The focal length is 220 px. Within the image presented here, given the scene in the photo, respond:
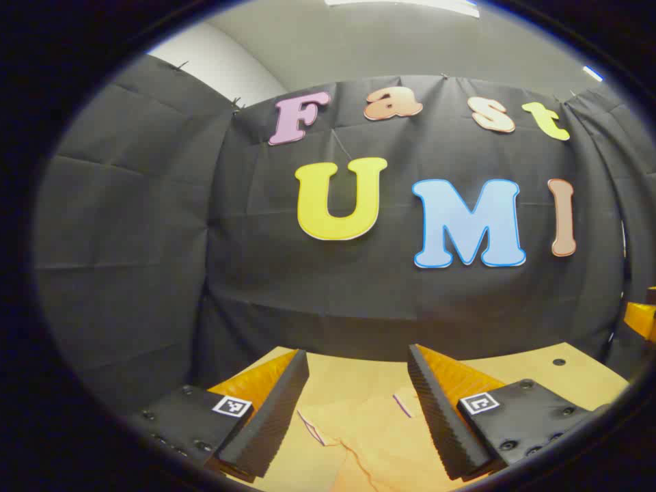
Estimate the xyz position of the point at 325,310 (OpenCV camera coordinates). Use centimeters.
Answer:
(-1.3, 25.7, 73.9)

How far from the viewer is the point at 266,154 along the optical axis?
91.2 centimetres

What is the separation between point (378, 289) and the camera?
0.68 meters

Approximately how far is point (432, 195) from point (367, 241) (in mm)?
278

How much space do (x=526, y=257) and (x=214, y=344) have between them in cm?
145.3

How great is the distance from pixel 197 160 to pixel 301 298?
0.92m

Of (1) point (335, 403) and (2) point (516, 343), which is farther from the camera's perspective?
(2) point (516, 343)

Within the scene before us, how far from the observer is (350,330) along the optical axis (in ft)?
2.31

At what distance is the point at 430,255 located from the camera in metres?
0.62

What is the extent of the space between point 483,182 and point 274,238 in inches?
31.47

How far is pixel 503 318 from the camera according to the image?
0.52 metres

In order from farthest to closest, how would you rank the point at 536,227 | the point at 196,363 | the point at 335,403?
the point at 196,363 → the point at 536,227 → the point at 335,403

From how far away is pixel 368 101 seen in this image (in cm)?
72.9

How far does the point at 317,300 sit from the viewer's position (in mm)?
756

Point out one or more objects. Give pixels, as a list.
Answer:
- shirt (371, 436)
- pale table (562, 376)

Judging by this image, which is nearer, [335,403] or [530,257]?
[335,403]

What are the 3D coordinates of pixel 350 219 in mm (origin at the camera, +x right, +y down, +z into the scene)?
(75, -102, 737)

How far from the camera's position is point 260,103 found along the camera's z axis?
0.97 m
